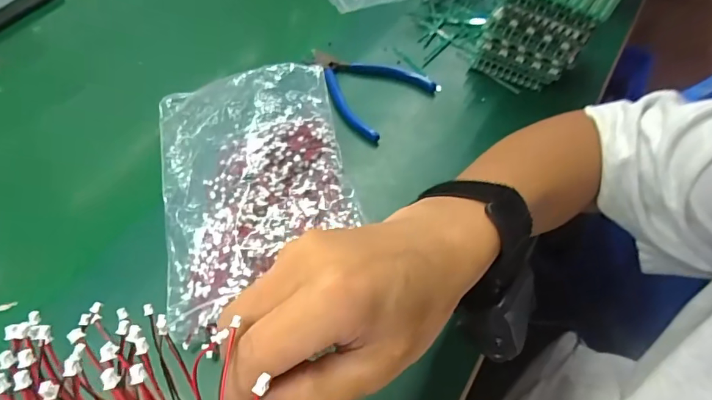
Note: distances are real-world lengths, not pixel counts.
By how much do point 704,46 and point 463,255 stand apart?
2.040m

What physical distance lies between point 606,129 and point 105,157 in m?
0.788

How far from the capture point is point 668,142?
0.295 metres

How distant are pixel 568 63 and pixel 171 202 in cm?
40.6

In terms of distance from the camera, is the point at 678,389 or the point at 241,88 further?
the point at 241,88

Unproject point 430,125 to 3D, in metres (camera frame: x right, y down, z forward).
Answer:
(0.077, -0.078, 0.478)

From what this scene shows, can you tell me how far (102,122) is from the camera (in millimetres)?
769

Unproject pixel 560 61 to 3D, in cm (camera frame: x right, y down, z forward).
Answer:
(20.6, -14.0, 46.6)

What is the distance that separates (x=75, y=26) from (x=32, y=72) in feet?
0.308

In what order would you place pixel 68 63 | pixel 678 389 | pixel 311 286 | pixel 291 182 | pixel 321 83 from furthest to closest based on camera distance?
pixel 68 63 > pixel 321 83 > pixel 291 182 > pixel 678 389 > pixel 311 286

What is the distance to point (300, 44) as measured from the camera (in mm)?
1195

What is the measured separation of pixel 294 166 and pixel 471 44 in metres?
0.287

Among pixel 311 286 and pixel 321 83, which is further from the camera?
pixel 321 83

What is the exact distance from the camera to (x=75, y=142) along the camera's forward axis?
0.767m

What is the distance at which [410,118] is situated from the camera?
1.567ft

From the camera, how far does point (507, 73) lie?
0.511 meters

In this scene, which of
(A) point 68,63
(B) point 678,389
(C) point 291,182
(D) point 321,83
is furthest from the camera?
(A) point 68,63

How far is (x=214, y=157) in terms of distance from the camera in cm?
45.1

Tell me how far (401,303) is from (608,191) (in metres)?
0.219

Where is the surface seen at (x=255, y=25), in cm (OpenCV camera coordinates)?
(-24.3, -42.0, 108.6)

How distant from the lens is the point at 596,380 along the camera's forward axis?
453 millimetres

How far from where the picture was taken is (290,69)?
453 mm

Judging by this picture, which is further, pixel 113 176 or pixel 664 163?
pixel 113 176
